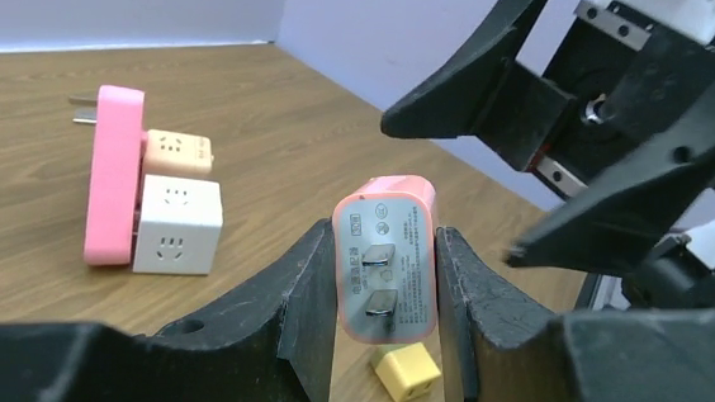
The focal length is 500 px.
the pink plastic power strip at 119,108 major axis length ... 13.3 cm
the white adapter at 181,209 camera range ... 38.6 cm
